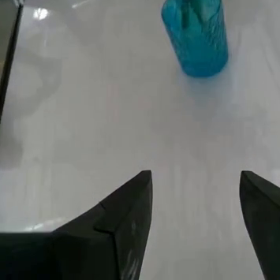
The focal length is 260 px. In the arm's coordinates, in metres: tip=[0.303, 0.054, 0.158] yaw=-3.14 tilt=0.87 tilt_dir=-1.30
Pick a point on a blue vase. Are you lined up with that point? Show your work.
Blue vase: at (195, 35)
Where the gripper would land, going straight down: (234, 231)
Gap right in the picture ≈ -0.014 m
Gap up in the picture ≈ 0.187 m
Picture right, in the arm's axes = (cos(yaw), sin(yaw)) = (cos(-3.14), sin(-3.14)) = (-1.000, -0.002)
Picture up, in the arm's axes = (-sin(yaw), cos(yaw)) = (0.002, -1.000)
Move = gap right * picture right + gap up * picture up = -0.014 * (-1.000, -0.002) + 0.187 * (0.002, -1.000) = (0.014, -0.187) m
Target = tip + move = (0.303, 0.054) + (0.014, -0.187) = (0.317, -0.133) m
Length of the move = sqrt(0.014^2 + (-0.187)^2) = 0.188 m
Lined up (within 0.02 m)? 0.188 >= 0.02, so no
